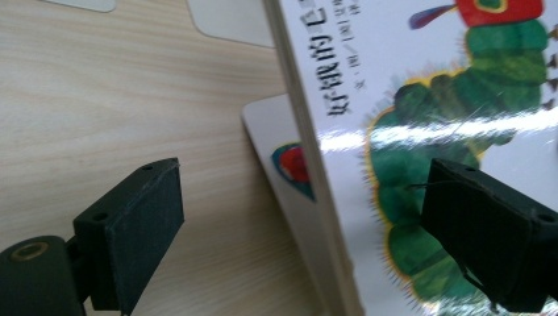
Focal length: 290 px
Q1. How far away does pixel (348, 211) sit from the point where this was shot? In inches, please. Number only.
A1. 4.2

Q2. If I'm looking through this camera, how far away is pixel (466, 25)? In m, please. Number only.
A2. 0.115

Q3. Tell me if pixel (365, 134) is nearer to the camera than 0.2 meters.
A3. Yes

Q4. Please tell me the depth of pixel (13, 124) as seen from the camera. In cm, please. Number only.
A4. 11.3

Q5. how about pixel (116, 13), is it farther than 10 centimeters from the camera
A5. Yes

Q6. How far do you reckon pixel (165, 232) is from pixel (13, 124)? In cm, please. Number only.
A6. 8.4

